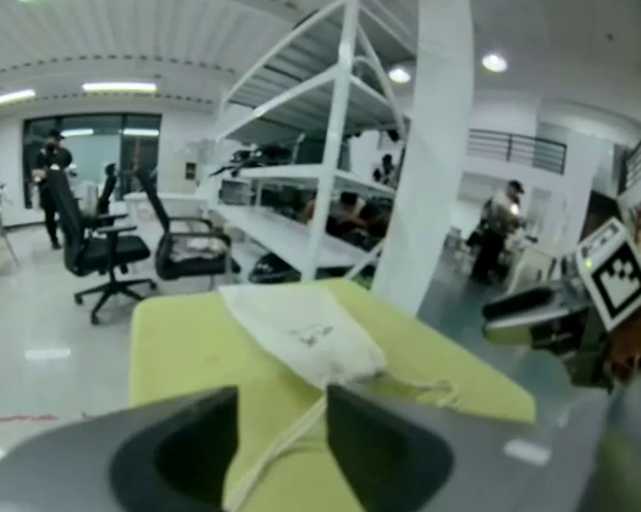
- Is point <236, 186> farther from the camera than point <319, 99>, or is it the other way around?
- Farther: point <236, 186>
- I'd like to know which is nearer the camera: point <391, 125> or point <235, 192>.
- It looks like point <391, 125> is nearer.
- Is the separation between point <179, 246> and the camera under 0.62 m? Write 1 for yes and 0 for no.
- 0
